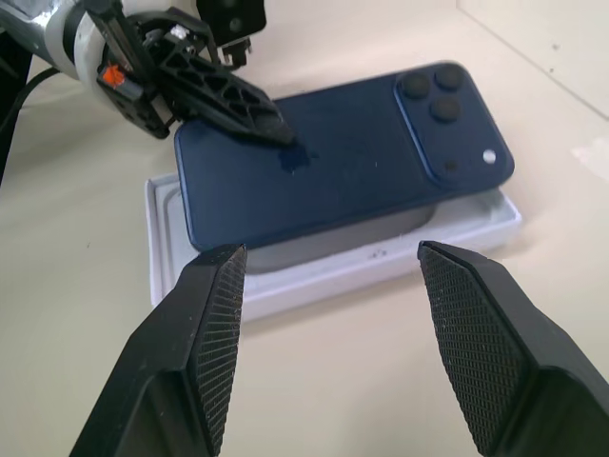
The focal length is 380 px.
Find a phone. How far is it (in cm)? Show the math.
Location: (406, 140)
Edges: (182, 195), (491, 118)
Span in the image = sqrt((491 - 182)^2 + (195 - 118)^2) = 318 px
Real span ≈ 15.9 cm
Distance from the camera = focal length * real span / span in the image = 380 * 15.9 / 318 = 19.0 cm
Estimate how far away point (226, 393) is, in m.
0.07
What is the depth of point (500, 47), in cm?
30.5
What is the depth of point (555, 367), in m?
0.06
